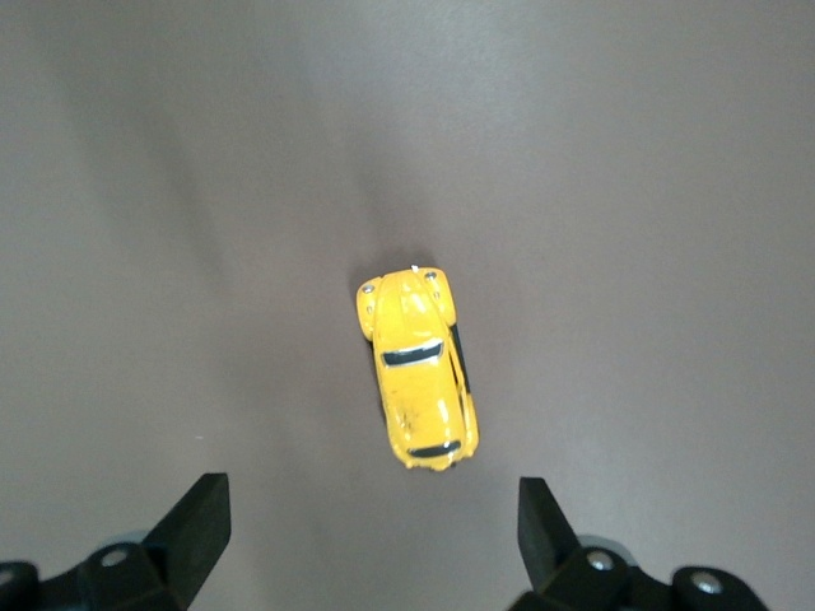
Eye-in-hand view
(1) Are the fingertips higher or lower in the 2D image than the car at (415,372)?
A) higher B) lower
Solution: B)
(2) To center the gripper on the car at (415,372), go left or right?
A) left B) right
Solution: B)
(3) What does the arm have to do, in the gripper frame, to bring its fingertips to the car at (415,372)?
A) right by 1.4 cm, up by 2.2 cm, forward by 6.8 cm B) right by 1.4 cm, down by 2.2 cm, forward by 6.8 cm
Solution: A)
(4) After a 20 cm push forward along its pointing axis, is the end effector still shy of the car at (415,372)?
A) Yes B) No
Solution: B)
